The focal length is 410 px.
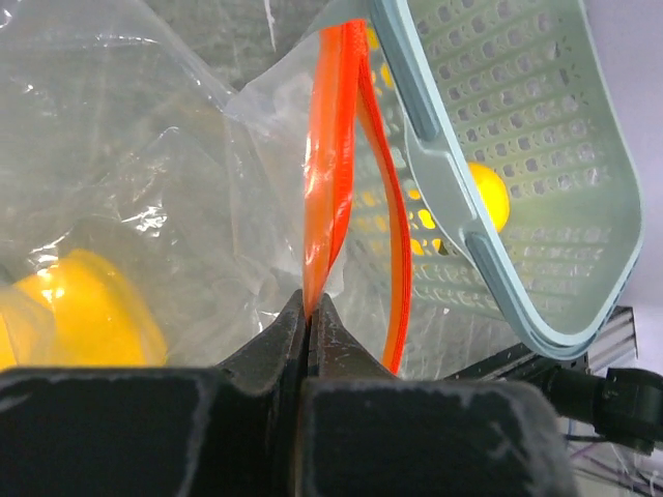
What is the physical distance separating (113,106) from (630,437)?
0.582 meters

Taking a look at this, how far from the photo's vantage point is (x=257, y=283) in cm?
32.2

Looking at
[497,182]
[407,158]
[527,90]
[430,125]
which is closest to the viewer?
[430,125]

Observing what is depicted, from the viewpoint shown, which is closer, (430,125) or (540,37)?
(430,125)

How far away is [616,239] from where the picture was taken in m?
0.344

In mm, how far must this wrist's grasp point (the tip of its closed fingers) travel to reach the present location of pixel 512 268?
131

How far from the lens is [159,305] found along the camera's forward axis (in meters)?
0.280

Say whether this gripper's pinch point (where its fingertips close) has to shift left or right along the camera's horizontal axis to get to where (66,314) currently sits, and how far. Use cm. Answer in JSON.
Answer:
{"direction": "left", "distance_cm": 15.6}

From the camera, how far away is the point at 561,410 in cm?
51.3

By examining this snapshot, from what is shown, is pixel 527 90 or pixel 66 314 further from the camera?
pixel 527 90

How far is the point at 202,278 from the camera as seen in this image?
298mm

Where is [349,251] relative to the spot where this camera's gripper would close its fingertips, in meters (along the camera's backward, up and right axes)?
(-0.221, 0.019, 0.016)

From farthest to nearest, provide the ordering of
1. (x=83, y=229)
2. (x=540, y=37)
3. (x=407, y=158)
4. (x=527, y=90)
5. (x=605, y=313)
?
(x=527, y=90) → (x=540, y=37) → (x=605, y=313) → (x=83, y=229) → (x=407, y=158)

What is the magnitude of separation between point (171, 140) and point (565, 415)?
55.4 cm

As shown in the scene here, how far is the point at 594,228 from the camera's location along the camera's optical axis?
0.359 meters

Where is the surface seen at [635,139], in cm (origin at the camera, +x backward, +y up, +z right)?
(-67.2, 18.8, 51.1)

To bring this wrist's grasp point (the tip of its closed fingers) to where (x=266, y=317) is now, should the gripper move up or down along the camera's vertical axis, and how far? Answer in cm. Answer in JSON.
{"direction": "down", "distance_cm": 3.4}

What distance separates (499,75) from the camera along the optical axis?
34.7cm

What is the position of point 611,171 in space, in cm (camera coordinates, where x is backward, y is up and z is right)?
(-33.8, 6.7, 23.7)

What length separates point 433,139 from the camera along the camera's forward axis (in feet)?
0.678

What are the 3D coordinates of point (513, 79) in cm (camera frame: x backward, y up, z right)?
(-34.3, 14.7, 15.6)

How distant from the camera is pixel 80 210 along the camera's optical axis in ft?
0.838

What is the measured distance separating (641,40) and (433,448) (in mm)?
866

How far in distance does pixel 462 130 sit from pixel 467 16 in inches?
4.10

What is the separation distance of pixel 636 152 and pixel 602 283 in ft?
1.673

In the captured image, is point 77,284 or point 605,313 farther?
point 605,313

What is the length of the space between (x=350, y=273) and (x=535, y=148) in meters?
0.204
